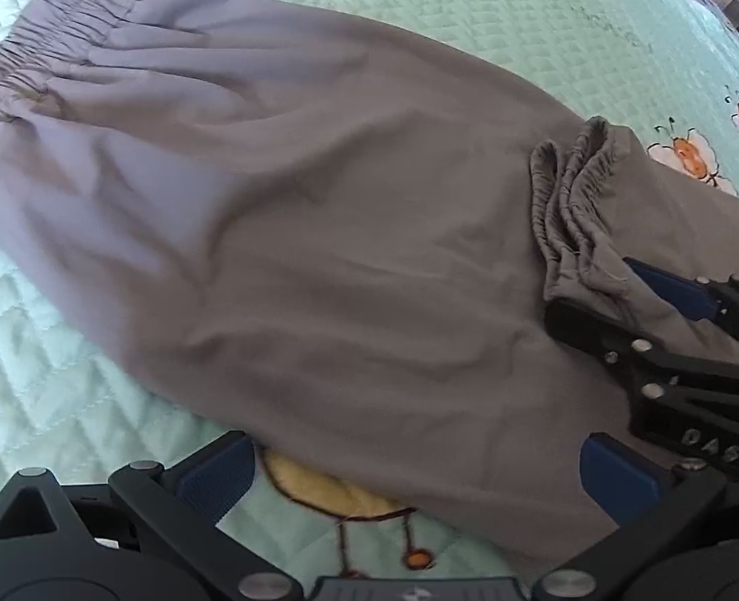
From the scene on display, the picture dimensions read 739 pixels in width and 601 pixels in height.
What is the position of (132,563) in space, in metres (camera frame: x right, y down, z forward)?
(-0.035, 0.037, 0.062)

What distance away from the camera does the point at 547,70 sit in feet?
1.142

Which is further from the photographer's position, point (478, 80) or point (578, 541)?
point (478, 80)

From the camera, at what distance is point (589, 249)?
0.726 ft

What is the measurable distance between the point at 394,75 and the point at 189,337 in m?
0.170

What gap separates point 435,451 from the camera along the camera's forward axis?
0.171m

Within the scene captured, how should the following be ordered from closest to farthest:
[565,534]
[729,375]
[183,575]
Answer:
[183,575], [729,375], [565,534]

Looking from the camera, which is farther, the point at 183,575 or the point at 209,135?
the point at 209,135

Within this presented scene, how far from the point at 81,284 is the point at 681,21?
913 millimetres

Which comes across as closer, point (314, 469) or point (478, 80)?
point (314, 469)

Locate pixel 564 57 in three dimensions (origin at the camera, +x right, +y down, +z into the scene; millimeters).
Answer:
(158, -204, 374)

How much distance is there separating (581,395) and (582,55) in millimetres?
334

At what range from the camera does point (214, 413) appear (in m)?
0.154

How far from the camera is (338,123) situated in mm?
217

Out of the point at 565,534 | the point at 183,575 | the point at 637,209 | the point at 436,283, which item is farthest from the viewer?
the point at 637,209

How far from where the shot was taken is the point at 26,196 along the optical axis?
14.1cm

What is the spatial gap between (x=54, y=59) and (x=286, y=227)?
12.6 centimetres

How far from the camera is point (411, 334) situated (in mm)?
189

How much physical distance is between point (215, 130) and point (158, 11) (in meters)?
0.078

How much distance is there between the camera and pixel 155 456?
0.480 ft

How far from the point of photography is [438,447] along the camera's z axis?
172mm

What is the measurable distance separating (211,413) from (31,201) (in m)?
0.093

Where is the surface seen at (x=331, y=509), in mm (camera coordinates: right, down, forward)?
(-13, 66, 155)
